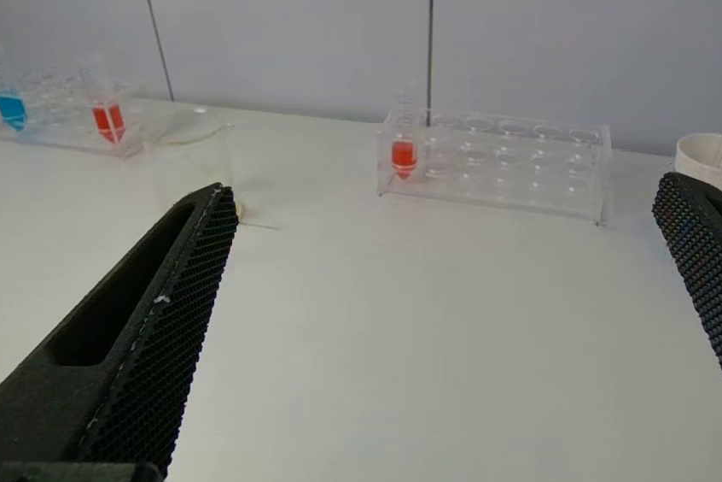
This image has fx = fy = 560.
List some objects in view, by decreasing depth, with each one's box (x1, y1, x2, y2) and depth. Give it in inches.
1. clear plastic tube rack: [377, 104, 612, 224]; 26.2 in
2. tube with red liquid: [80, 53, 125, 144]; 26.1 in
3. tube with red liquid: [391, 81, 425, 180]; 23.2 in
4. clear beaker: [143, 107, 233, 209]; 19.8 in

